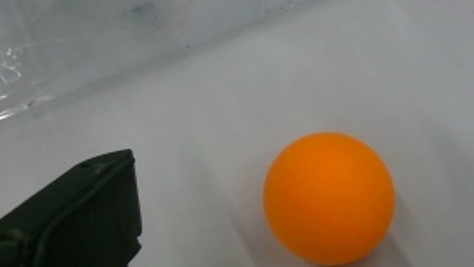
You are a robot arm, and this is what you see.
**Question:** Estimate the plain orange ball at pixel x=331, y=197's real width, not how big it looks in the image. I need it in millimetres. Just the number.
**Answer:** 38

